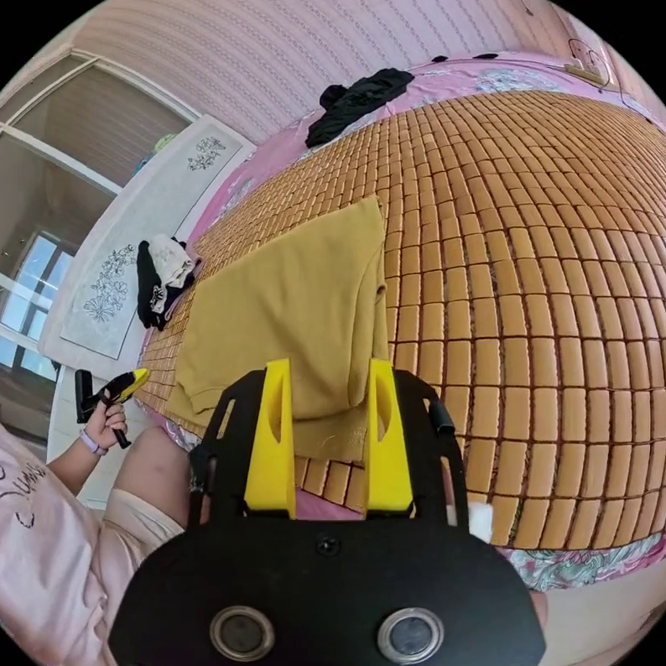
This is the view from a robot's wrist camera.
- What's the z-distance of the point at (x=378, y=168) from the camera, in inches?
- around 15.6 in
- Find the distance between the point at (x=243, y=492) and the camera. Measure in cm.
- around 5.4 cm
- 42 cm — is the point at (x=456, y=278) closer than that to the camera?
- yes
